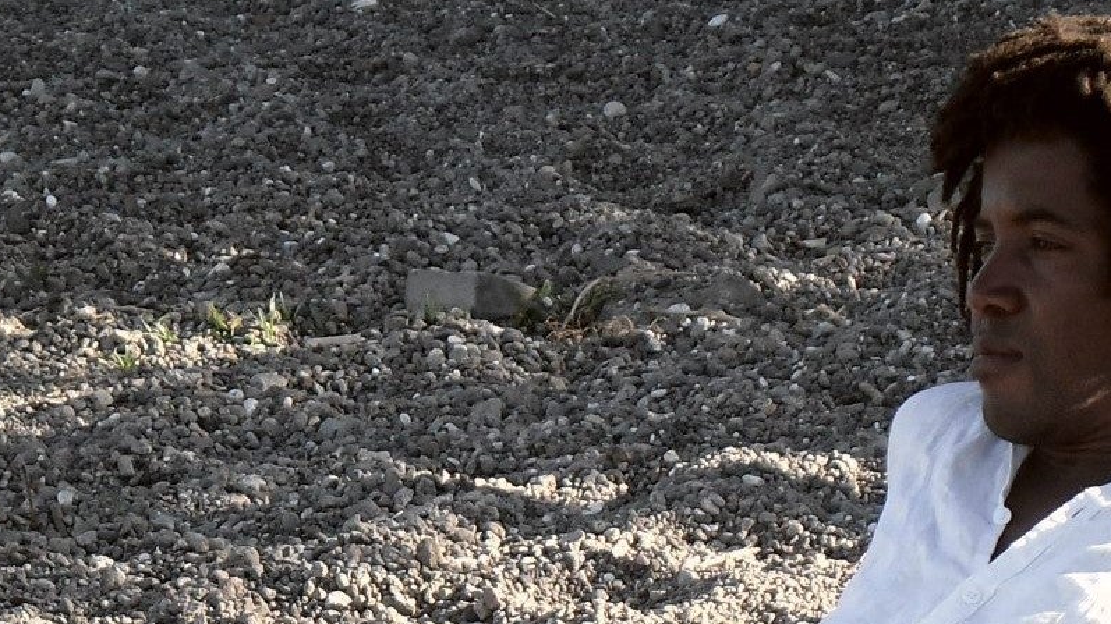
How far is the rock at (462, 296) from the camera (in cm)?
491.8
